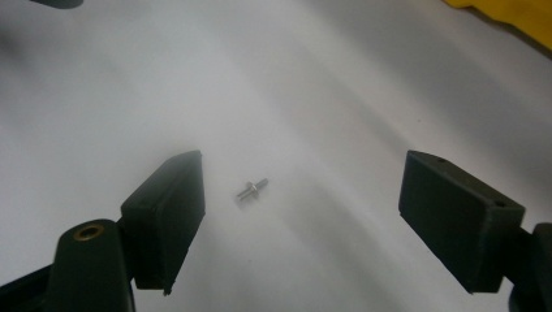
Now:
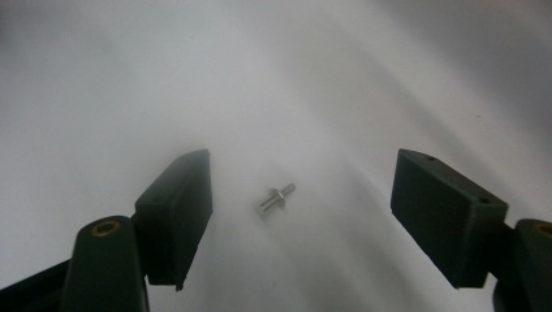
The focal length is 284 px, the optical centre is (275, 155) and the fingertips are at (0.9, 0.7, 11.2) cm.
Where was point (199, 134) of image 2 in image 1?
[189, 138]
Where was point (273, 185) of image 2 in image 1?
[249, 179]
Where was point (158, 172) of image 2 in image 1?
[147, 174]
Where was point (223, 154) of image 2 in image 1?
[208, 154]
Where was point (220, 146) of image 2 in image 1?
[207, 147]
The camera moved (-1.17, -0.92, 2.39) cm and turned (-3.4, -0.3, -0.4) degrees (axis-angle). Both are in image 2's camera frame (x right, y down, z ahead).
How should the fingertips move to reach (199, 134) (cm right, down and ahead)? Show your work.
In image 1: (189, 138)
Lens distortion: small
Without the rotation = (189, 138) rotated by (3.4, 0.3, 0.4) degrees = (190, 120)
Shift in y = 120 − 134 = -14 px
Pixels from centre = 120 − 155 = -35 px
Depth = (focal length × move down − pixels from centre × move ahead) / shift = (284 × (-0.92) − (-35) × 2.39) / (-14) = (-261.28 − (-83.65)) / (-14) = -177.63 / (-14) = 12.7 cm
Right of the camera = (x − centre x) × depth / focal length = (199 − 275) × 12.7 / 284 = -3.4 cm
Down from the camera = (y − centre y) × depth / focal length = (134 − 155) × 12.7 / 284 = -0.9 cm
From the fingertips = (right, down, depth) − fingertips = (-3.4, -0.9, 12.7) − (0.9, 0.7, 11.2) = (-4.3, -1.6, 1.5) cm
Would the fingertips close on that exact spot? no
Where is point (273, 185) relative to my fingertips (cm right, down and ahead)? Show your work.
In image 1: (249, 179)
Lens distortion: small
Without the rotation = (249, 179) rotated by (3.4, 0.3, 0.4) degrees = (250, 162)
Shift in x = 250 − 273 = -23 px
Pixels from centre = 250 − 275 = -25 px
Depth = (focal length × move right − pixels from centre × move ahead) / shift = (284 × (-1.17) − (-25) × 2.39) / (-23) = (-332.28 − (-59.75)) / (-23) = -272.53 / (-23) = 11.8 cm
Right of the camera = (x − centre x) × depth / focal length = (273 − 275) × 11.8 / 284 = -0.1 cm
Down from the camera = (y − centre y) × depth / focal length = (185 − 155) × 11.8 / 284 = 1.2 cm
From the fingertips = (right, down, depth) − fingertips = (-0.1, 1.2, 11.8) − (0.9, 0.7, 11.2) = (-1.0, 0.5, 0.6) cm
Would the fingertips close on that exact spot? yes
